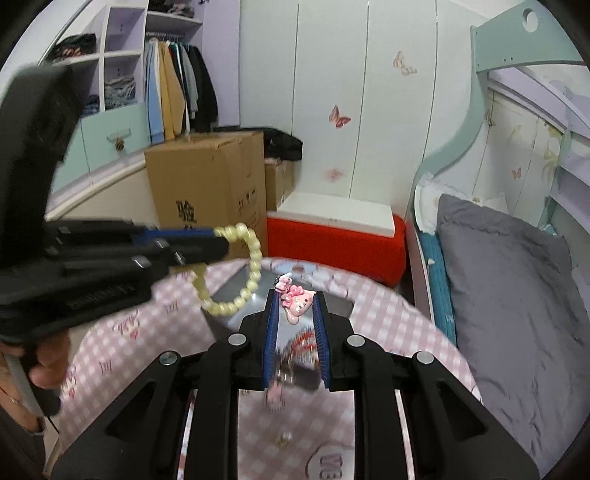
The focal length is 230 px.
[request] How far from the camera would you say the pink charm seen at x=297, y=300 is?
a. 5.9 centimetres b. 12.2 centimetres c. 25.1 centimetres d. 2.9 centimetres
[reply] b
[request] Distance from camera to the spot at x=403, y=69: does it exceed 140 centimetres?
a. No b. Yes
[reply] a
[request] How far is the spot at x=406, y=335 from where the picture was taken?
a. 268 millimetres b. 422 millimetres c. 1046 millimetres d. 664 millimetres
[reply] a
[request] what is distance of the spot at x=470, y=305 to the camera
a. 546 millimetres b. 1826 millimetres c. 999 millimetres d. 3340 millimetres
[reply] a
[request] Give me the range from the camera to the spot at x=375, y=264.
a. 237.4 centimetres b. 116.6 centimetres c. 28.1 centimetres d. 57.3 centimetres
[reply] b
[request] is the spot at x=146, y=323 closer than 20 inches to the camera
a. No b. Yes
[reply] b
